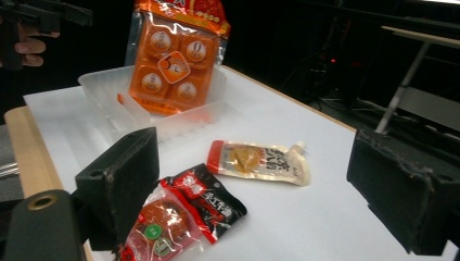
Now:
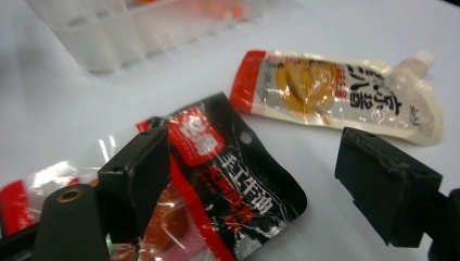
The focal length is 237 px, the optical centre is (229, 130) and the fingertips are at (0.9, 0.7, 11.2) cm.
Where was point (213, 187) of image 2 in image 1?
[203, 207]
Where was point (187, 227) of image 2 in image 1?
[191, 226]
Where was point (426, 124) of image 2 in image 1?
[300, 175]
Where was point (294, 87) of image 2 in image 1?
[239, 160]
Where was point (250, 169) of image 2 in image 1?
[220, 198]
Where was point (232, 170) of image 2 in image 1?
[211, 199]
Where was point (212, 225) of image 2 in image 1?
[204, 224]
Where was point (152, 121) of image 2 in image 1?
[167, 179]
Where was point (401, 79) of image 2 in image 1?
[291, 155]
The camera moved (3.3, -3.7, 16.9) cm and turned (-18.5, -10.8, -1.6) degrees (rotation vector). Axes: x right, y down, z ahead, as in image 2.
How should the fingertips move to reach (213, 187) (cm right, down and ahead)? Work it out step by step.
Match in image 1: (203, 207)
Lens distortion: small
With the camera's turn undone = (203, 207) rotated by (18.5, 10.8, 1.6) degrees = (247, 128)
Disparity in y = 128 - 187 = -59 px
Pixels from centre = 128 - 130 = -2 px
Depth = (focal length * move down - pixels from centre * move ahead) / disparity = (237 * (-3.7) - (-2) * 16.9) / (-59) = (-876.9 - (-33.8)) / (-59) = -843.1 / (-59) = 14.3 cm
Right of the camera = (x - centre x) * depth / focal length = (213 - 229) * 14.3 / 237 = -1.0 cm
Down from the camera = (y - centre y) * depth / focal length = (187 - 130) * 14.3 / 237 = 3.4 cm
From the fingertips = (right, down, depth) - fingertips = (-1.0, 3.4, 14.3) - (0.9, 0.7, 11.2) = (-1.9, 2.7, 3.1) cm
If I closed now, would that point be between the fingertips? no
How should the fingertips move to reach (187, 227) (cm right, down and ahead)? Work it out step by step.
Match in image 1: (191, 226)
Lens distortion: small
With the camera's turn undone = (191, 226) rotated by (18.5, 10.8, 1.6) degrees = (236, 144)
Disparity in y = 144 - 227 = -83 px
Pixels from centre = 144 - 130 = 14 px
Depth = (focal length * move down - pixels from centre * move ahead) / disparity = (237 * (-3.7) - 14 * 16.9) / (-83) = (-876.9 - 236.6) / (-83) = -1113.5 / (-83) = 13.4 cm
Right of the camera = (x - centre x) * depth / focal length = (187 - 229) * 13.4 / 237 = -2.4 cm
Down from the camera = (y - centre y) * depth / focal length = (227 - 130) * 13.4 / 237 = 5.5 cm
From the fingertips = (right, down, depth) - fingertips = (-2.4, 5.5, 13.4) - (0.9, 0.7, 11.2) = (-3.3, 4.8, 2.2) cm
If I closed now, would that point be between the fingertips? no
